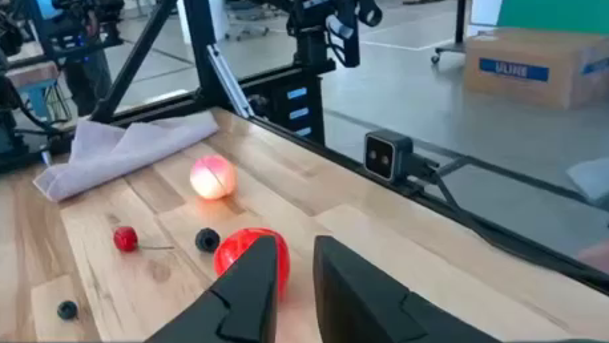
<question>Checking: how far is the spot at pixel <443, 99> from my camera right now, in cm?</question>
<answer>Approx. 277.9 cm.</answer>
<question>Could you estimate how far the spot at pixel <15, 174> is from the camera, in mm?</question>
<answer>Approx. 572 mm.</answer>
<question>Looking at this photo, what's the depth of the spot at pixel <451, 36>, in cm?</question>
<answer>Approx. 413.1 cm.</answer>
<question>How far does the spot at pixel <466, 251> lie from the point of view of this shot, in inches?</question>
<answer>Approx. 14.2 in.</answer>
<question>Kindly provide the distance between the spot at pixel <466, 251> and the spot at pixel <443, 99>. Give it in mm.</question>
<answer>Approx. 2577 mm.</answer>
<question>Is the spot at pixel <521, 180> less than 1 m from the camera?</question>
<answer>No.</answer>
